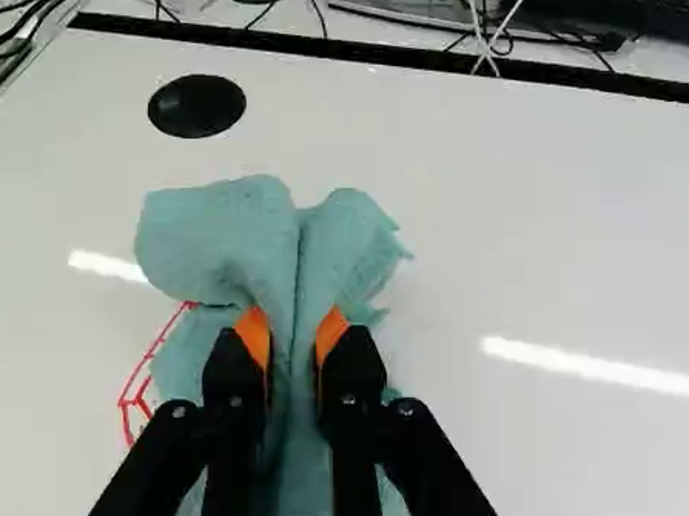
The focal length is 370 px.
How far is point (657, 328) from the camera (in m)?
0.224
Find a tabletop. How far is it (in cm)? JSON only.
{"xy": [558, 242], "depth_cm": 25.8}
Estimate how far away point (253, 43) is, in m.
0.386
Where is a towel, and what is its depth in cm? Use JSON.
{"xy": [216, 237], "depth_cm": 17.2}
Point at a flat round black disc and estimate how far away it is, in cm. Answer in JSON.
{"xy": [198, 103], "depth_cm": 32.2}
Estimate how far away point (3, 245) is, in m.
0.248
